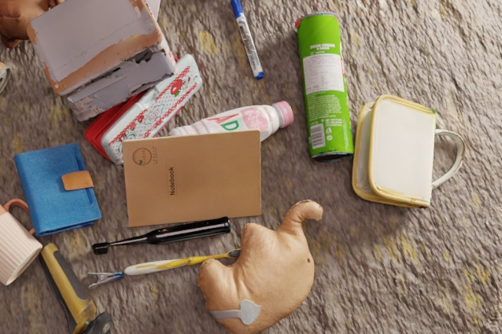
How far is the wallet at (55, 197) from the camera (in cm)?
110.0
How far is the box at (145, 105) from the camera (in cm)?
112.8
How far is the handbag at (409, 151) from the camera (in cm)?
113.3
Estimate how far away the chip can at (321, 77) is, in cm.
115.1
